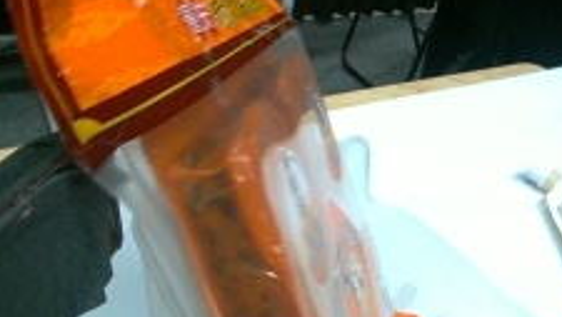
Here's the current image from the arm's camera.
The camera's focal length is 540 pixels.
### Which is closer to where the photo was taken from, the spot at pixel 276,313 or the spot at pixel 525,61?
The spot at pixel 276,313

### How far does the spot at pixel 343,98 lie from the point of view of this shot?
54.8 centimetres

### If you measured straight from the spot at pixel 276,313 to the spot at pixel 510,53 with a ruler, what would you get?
160.1 centimetres

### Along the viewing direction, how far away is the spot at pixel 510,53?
151.2 centimetres

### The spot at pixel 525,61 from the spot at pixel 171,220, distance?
158.8 centimetres

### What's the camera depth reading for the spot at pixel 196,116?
8.8 centimetres

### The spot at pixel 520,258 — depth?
34.0 centimetres

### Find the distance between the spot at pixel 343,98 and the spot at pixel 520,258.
25.9 centimetres

